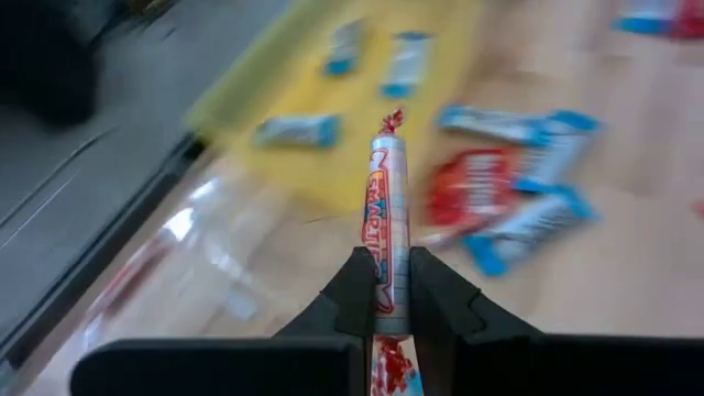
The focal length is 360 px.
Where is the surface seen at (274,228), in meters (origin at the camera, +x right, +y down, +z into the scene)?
(-0.074, 0.025, 0.325)

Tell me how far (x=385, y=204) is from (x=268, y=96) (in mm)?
350

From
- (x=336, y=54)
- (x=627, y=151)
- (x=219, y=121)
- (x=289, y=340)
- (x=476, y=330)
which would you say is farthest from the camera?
(x=336, y=54)

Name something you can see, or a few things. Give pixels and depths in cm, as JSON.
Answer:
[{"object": "thin pinkish stick", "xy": [384, 209], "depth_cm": 10.8}]

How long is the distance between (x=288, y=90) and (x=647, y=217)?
1.188 ft

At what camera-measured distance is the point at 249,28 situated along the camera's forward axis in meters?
2.01

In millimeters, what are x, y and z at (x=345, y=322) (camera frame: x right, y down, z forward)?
(-2, 21, 63)

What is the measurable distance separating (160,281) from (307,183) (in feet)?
0.53

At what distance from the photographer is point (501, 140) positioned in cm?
32.0

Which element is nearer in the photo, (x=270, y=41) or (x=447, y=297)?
(x=447, y=297)

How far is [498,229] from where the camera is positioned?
271mm

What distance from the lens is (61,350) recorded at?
30.4cm

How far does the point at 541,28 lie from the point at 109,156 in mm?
1845

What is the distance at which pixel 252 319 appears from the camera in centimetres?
28.5

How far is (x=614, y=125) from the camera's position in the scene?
307 millimetres

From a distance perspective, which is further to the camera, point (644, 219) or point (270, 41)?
point (270, 41)

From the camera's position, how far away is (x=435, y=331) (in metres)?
0.07

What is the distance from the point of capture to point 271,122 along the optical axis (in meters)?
0.37
